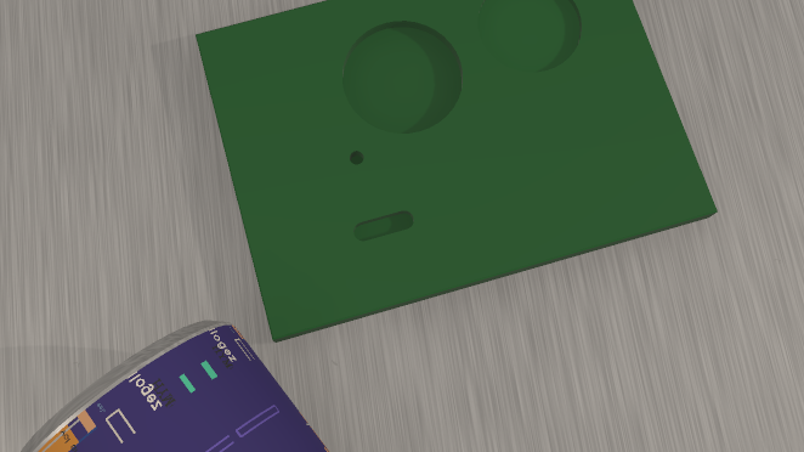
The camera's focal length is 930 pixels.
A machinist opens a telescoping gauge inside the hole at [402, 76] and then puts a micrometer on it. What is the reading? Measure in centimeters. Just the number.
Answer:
4.2
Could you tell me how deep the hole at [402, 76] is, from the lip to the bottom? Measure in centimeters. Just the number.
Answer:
0.5
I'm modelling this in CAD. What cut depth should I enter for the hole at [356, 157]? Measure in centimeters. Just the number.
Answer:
0.6
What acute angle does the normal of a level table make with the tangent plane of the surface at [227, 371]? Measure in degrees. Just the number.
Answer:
37
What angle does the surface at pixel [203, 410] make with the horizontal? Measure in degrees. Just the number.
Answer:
30
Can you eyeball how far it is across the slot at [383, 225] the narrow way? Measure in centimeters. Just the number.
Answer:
0.6
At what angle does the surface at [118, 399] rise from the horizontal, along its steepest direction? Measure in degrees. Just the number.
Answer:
9
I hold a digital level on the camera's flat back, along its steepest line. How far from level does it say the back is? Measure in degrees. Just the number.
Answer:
13
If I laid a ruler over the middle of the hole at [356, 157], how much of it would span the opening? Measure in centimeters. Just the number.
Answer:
0.5
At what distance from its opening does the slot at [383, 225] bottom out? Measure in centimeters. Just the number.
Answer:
0.4
